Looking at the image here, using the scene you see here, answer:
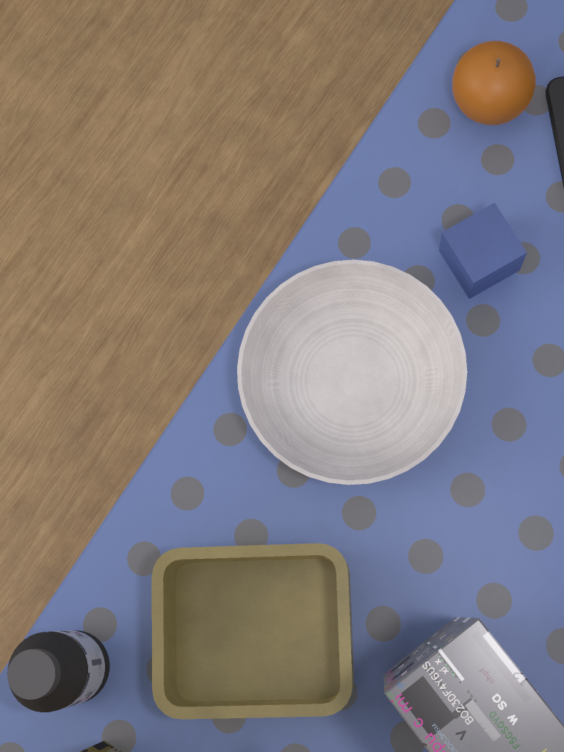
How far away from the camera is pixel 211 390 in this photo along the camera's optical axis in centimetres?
85.8

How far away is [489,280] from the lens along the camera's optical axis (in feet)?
2.73

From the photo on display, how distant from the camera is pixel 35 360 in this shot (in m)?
1.79

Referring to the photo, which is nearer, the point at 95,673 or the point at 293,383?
the point at 95,673

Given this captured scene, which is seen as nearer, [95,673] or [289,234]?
[95,673]

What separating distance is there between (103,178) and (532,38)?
1062mm

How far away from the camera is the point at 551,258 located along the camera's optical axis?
856mm

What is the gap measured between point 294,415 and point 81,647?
21.6cm

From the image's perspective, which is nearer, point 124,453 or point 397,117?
point 397,117

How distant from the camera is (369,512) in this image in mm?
831

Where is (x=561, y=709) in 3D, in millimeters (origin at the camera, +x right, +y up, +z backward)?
(188, -224, -794)

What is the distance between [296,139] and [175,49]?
24.9 cm

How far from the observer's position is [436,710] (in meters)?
0.60

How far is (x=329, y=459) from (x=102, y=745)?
24.7cm

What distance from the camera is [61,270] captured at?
5.966 ft

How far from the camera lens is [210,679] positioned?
0.81 metres

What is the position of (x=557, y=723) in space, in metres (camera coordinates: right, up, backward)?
(0.139, -0.176, -0.597)
